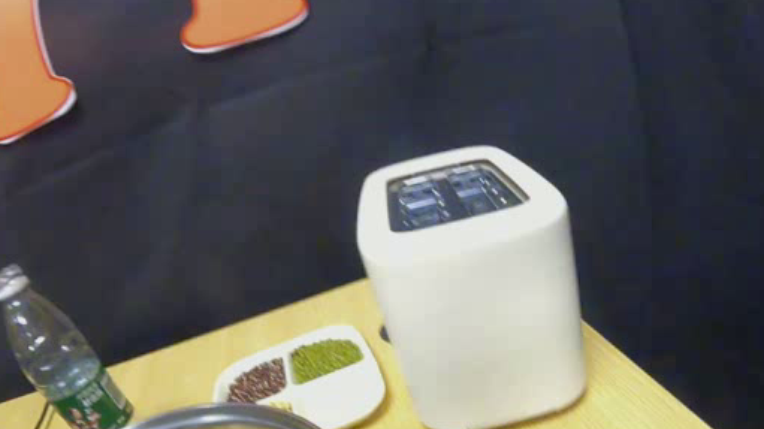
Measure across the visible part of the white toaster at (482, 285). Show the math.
Physical span ≈ 10.6 cm
Edge pixels: (382, 311), (573, 263)
Apparent span = √((573 - 382)² + (311 - 263)²) = 197 px
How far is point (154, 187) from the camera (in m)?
0.51
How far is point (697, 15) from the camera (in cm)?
49.3
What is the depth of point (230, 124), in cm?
52.3
